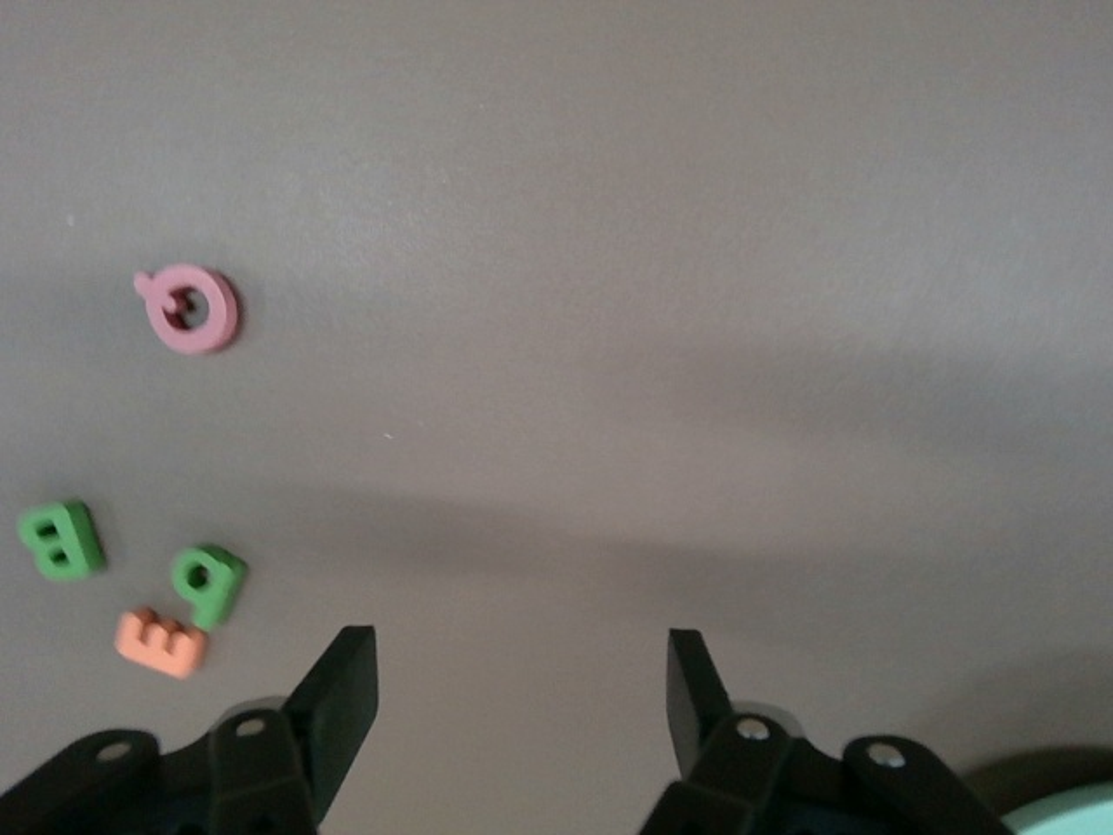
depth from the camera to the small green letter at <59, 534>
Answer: 27.4cm
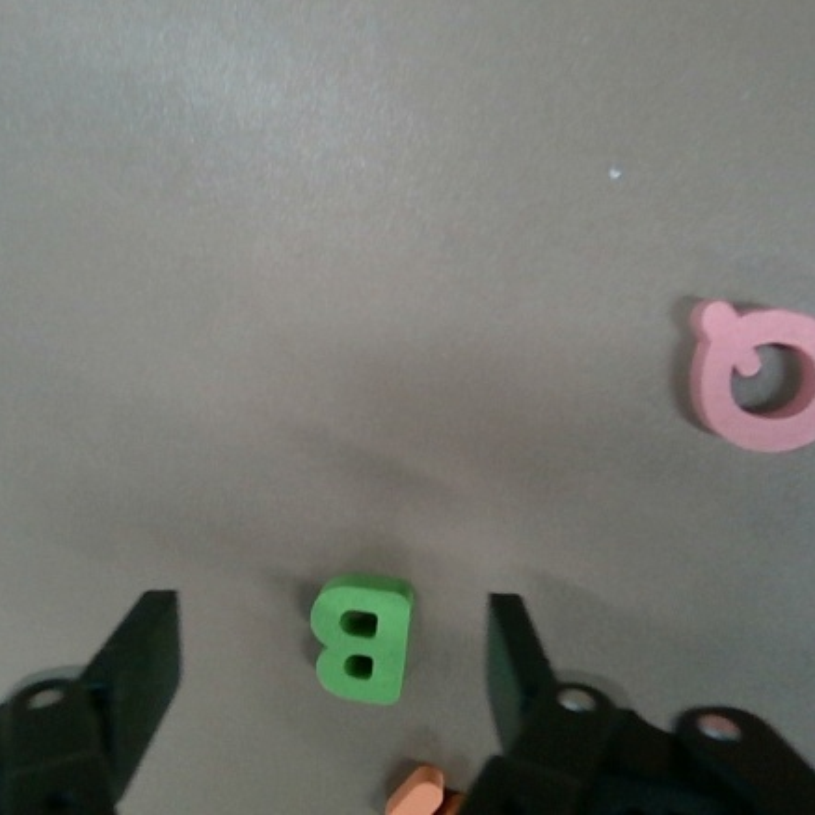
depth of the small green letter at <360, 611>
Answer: 18.9cm
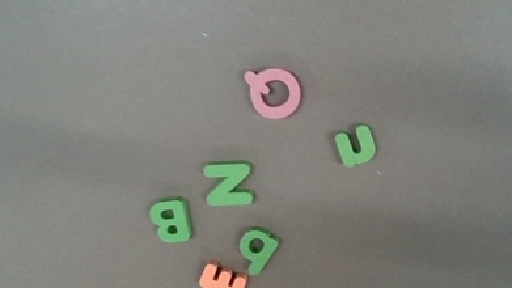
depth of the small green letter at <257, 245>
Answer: 36.8cm
